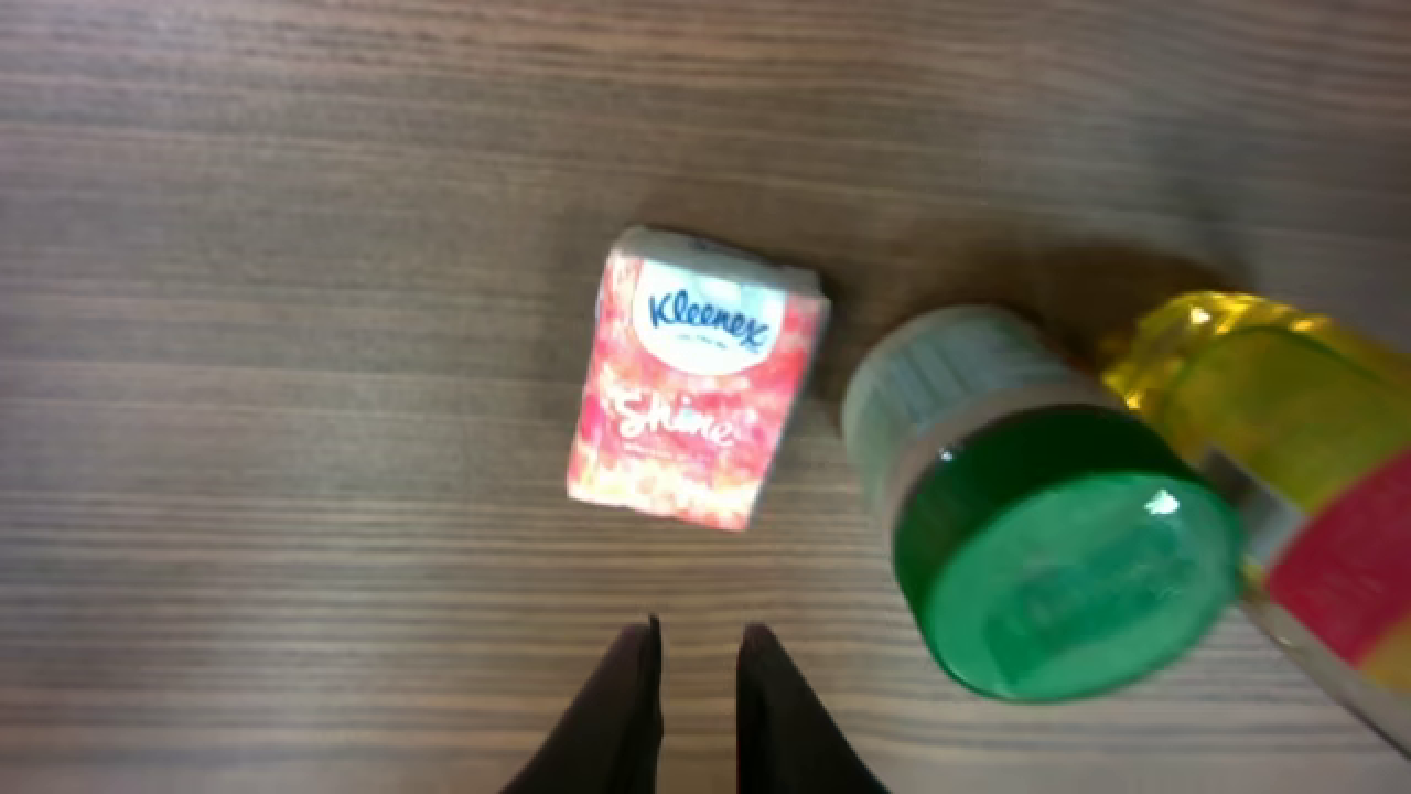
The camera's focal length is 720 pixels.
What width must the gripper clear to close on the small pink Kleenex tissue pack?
approximately 0.054 m
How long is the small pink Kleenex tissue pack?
approximately 0.075 m
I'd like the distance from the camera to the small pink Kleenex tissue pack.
approximately 0.181 m
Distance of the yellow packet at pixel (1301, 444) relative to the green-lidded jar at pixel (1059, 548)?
approximately 0.053 m
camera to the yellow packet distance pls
approximately 0.140 m
